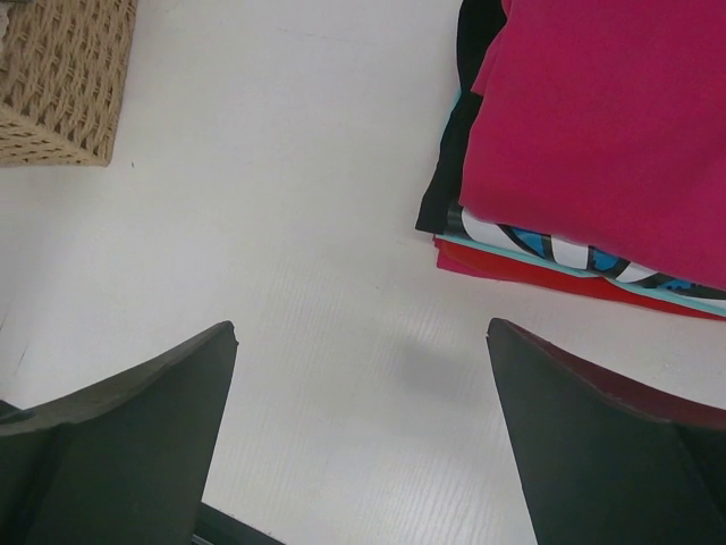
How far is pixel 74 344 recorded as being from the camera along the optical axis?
1.441 feet

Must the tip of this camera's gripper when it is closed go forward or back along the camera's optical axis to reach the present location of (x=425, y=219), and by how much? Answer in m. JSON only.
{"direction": "forward", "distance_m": 0.154}

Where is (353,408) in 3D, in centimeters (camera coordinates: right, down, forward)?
(-0.9, 10.8, 36.8)

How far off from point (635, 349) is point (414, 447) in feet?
0.60

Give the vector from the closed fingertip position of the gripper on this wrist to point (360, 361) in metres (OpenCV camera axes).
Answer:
(-0.002, 0.052, 0.224)

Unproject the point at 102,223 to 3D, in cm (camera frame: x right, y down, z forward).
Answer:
(-27.1, -5.7, 45.5)

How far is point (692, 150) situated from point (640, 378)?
0.564 feet

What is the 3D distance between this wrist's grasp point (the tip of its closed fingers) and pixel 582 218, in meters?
0.17

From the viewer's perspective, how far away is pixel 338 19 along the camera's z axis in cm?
43.0

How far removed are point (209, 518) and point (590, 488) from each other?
1.260 feet

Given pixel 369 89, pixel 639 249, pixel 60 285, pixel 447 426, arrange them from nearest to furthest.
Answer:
pixel 639 249
pixel 447 426
pixel 369 89
pixel 60 285

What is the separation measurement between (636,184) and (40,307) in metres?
0.54

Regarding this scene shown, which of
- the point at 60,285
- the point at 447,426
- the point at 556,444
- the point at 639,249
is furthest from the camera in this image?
the point at 60,285

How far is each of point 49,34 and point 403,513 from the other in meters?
0.51

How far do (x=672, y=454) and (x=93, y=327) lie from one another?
490 millimetres

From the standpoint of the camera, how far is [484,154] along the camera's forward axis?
26.1 centimetres

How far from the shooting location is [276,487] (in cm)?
37.1

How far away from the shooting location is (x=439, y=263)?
36.7 cm

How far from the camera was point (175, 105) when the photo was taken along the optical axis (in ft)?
1.50

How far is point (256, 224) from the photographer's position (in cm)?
41.5

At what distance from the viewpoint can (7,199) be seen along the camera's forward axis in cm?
48.9

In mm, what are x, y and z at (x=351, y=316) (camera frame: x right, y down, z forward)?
(-11, 32, 381)

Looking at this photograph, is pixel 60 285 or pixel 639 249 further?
pixel 60 285

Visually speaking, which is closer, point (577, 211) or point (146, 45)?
point (577, 211)

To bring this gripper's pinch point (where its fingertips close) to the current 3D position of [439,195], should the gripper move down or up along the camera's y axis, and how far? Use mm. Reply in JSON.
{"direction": "up", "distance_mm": 73}

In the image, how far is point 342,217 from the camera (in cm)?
39.7
